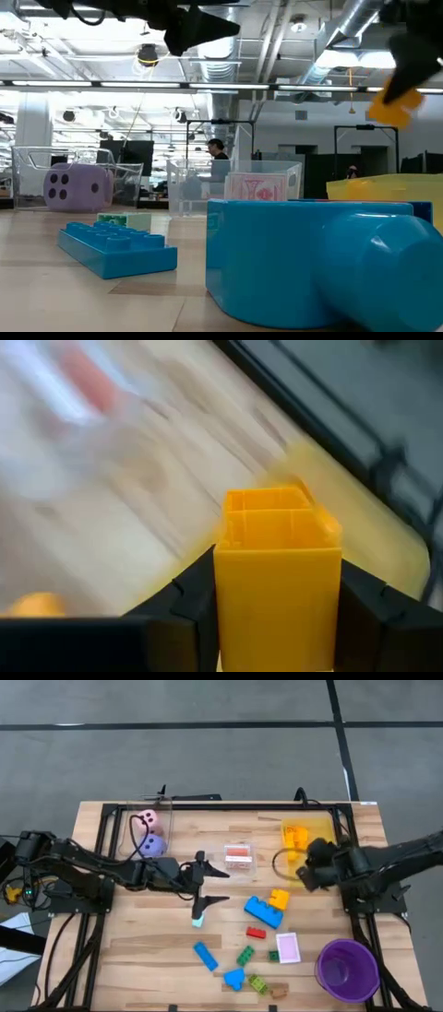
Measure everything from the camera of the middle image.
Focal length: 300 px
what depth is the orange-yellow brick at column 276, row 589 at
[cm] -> 7.3 cm
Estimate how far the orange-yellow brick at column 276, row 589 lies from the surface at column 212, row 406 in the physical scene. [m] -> 0.336 m
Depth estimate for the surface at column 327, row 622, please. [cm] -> 7.5 cm
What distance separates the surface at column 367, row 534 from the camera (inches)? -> 14.3 in
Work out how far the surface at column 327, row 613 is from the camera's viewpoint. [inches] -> 2.9 in
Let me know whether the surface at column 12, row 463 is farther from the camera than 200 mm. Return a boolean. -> True
